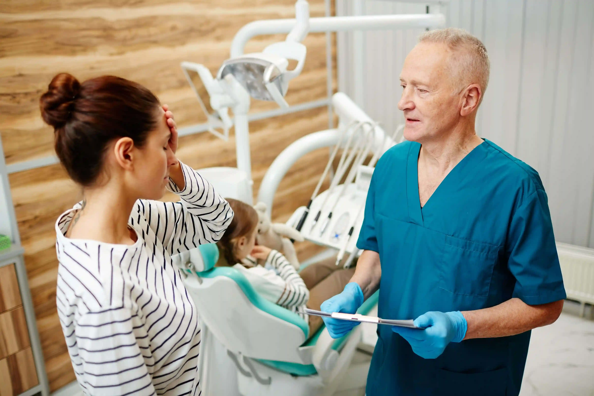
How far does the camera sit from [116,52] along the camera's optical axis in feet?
7.43

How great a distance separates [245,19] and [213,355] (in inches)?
74.6

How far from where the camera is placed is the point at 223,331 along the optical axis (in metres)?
1.72

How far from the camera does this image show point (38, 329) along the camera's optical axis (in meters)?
2.17

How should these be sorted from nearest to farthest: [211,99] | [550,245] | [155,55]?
[550,245], [211,99], [155,55]

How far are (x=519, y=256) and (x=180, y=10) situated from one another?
208 cm

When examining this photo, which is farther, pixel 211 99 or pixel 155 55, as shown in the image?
pixel 155 55

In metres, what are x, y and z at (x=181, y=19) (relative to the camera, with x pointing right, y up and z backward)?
(-0.59, 0.91, -2.52)

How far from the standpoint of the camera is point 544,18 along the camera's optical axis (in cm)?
268

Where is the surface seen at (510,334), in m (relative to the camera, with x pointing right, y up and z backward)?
(0.49, -0.31, -1.14)

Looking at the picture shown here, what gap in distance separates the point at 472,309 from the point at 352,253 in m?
1.07

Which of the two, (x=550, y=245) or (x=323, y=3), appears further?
(x=323, y=3)

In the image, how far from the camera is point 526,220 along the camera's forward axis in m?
1.10

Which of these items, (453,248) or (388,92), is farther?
(388,92)

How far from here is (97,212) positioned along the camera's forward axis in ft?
3.05

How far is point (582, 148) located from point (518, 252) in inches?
77.9

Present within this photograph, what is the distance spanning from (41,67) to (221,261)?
42.9 inches

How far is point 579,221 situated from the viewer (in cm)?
283

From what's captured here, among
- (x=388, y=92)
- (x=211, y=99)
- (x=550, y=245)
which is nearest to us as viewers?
(x=550, y=245)

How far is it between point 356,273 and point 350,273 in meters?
0.90

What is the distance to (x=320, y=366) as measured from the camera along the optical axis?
5.85 feet

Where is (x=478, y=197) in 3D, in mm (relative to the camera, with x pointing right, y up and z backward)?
(427, 1, -1160)

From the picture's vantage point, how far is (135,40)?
2332mm
